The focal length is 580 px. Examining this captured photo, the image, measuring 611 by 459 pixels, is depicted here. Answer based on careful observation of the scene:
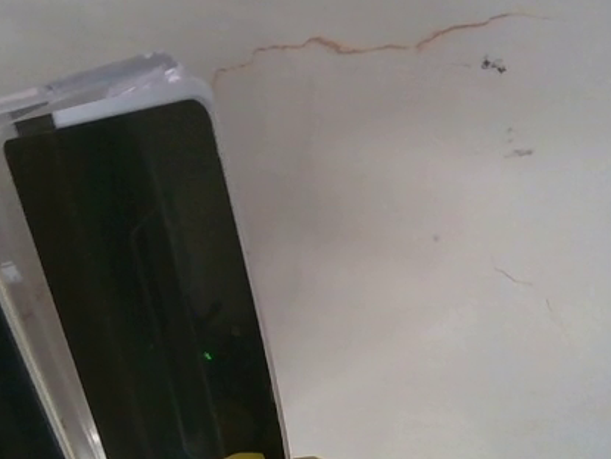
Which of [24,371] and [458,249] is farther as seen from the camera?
[458,249]

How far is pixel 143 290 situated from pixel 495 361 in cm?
11.2

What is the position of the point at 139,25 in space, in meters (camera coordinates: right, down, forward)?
(-0.038, -0.046, 0.134)

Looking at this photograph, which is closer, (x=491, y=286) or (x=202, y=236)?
(x=202, y=236)

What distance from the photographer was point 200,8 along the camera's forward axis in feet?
0.443

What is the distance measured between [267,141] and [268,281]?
0.118 feet

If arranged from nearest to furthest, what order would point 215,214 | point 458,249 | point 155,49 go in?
1. point 215,214
2. point 155,49
3. point 458,249

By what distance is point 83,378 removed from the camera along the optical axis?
0.351 feet

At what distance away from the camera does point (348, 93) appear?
145 mm

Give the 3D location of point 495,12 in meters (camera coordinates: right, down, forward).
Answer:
(0.046, -0.052, 0.146)

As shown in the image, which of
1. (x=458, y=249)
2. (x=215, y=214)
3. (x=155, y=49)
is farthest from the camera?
(x=458, y=249)

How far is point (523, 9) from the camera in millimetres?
147

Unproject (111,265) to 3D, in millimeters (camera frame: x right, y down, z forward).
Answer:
(-34, 6, 99)

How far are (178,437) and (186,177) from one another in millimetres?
49

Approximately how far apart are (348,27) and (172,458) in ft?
0.341

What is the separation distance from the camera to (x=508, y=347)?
16.8 cm

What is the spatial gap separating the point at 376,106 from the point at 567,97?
0.050 m

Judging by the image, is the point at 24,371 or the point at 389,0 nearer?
the point at 24,371

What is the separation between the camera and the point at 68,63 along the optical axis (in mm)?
133

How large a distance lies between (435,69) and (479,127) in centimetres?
1.9

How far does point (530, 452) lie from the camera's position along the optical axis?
17.8cm

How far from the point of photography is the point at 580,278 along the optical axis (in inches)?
6.56

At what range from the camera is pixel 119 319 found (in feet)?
0.335
